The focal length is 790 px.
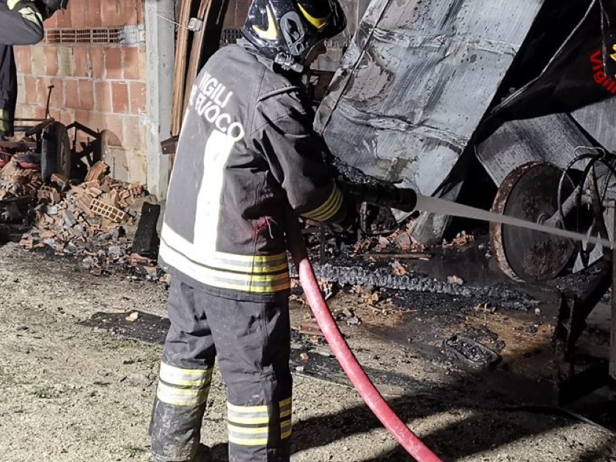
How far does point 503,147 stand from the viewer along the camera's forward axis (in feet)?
22.4

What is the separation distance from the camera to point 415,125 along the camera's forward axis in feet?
22.1

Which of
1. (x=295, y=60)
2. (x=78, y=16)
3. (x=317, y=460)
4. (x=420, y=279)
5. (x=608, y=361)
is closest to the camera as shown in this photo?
(x=295, y=60)

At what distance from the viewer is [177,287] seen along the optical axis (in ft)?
8.86

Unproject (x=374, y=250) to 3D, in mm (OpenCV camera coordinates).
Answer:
(560, 165, 6662)

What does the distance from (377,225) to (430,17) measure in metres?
1.83

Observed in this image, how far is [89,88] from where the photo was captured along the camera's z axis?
8.07 metres

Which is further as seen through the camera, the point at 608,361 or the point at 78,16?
the point at 78,16

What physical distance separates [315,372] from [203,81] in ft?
6.56

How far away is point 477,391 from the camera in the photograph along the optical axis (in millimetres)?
4196

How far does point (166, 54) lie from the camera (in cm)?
729

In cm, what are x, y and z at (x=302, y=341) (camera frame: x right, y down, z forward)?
(-3, 66, 467)

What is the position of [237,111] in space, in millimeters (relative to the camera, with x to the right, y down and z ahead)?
(-220, -370, 2452)

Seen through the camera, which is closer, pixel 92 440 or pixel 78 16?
pixel 92 440

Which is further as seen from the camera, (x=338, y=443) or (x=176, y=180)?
(x=338, y=443)

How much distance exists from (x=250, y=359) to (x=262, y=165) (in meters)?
0.63

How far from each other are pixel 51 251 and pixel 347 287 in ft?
7.97

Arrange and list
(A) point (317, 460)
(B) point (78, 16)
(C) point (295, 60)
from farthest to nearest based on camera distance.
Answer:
(B) point (78, 16) → (A) point (317, 460) → (C) point (295, 60)

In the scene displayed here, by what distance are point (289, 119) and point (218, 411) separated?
1678mm

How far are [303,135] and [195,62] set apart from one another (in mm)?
5154

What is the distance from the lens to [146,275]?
591 cm

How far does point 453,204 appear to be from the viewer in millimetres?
2940

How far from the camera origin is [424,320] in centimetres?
534
